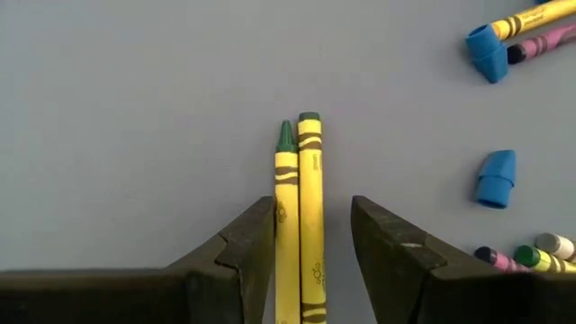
- true length of the blue cap seen at (497, 176): 2.4cm.
